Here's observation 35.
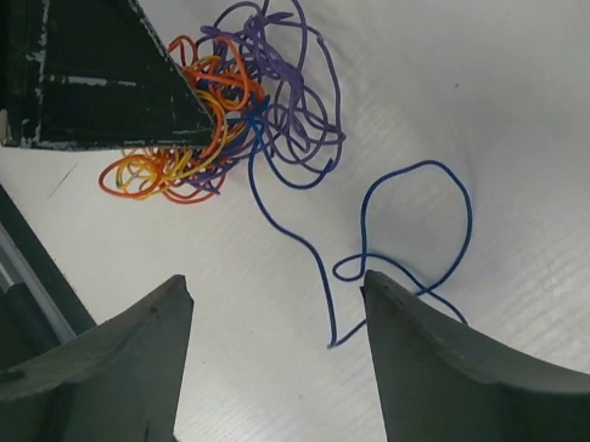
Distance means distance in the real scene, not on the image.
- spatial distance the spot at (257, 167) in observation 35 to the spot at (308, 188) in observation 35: 30 mm.
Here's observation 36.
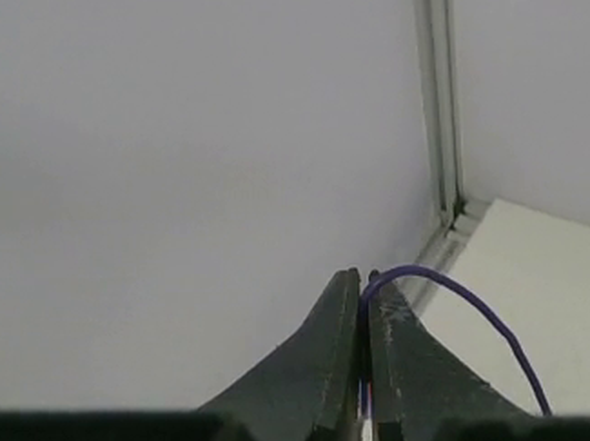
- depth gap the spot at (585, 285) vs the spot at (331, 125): 100 mm.
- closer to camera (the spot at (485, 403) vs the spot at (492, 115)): The spot at (485, 403).
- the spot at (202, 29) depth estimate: 491 mm.
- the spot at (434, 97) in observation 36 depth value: 796 mm.
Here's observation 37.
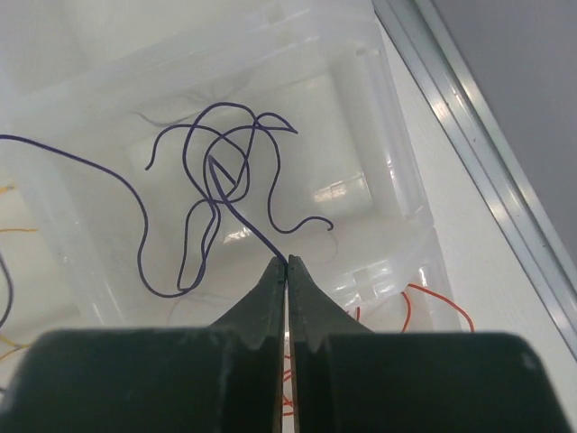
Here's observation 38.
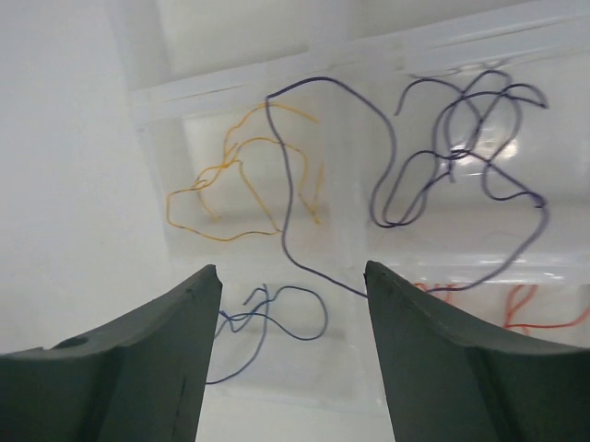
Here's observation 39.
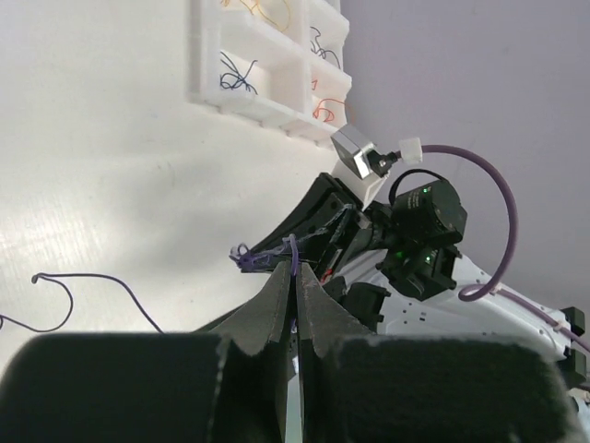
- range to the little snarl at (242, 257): 358 mm.
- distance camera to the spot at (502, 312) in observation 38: 279 mm.
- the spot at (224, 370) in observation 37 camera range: 32 mm.
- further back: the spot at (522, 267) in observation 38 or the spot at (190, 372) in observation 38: The spot at (522, 267) in observation 38.
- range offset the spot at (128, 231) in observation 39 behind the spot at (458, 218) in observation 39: 69 mm.
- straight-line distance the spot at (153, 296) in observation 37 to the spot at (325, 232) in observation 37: 113 mm.
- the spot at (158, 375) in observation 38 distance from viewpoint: 81 mm.
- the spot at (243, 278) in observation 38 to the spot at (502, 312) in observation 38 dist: 203 mm.
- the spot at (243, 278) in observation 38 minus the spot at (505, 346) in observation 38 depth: 210 mm.
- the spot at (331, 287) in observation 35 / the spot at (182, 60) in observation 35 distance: 132 mm.
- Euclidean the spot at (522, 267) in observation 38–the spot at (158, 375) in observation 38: 199 mm.
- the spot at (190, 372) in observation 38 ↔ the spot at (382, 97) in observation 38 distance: 226 mm.
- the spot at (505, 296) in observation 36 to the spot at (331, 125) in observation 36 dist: 288 mm.
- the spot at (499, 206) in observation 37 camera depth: 255 mm.
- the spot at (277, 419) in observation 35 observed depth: 247 mm.
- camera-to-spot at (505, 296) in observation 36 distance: 774 mm.
